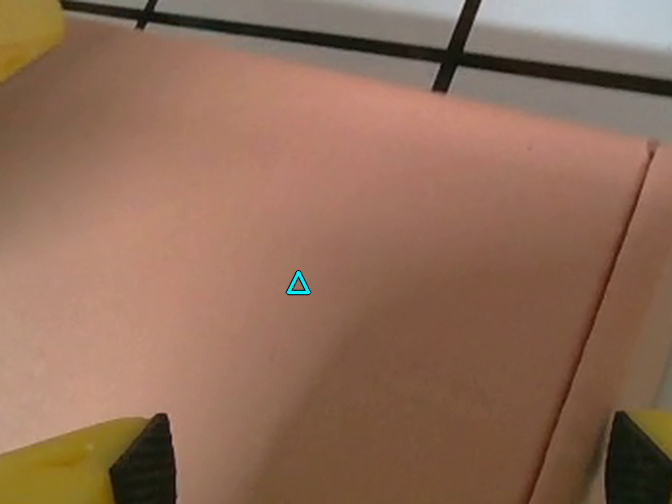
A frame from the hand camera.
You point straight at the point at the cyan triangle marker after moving 13 millimetres to the left and 5 millimetres up.
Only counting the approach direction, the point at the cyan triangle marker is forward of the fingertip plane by 29 millimetres.
